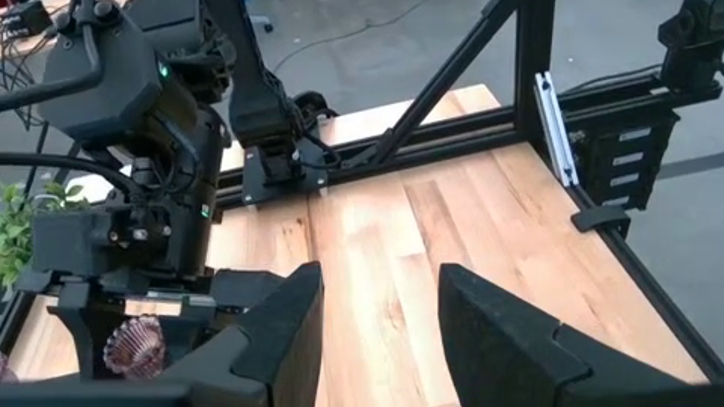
- Of the spot at (331, 296) and the spot at (335, 98), which is a longer way from the camera?
- the spot at (335, 98)
- What is the depth value of the spot at (36, 344)?
- 0.575 m
- Which is the far one, the spot at (254, 139) or the spot at (652, 264)?
- the spot at (652, 264)
- the depth at the spot at (392, 244)?
- 0.612 m
- What is the distance between the camera and the spot at (403, 48)?
- 2.927 m
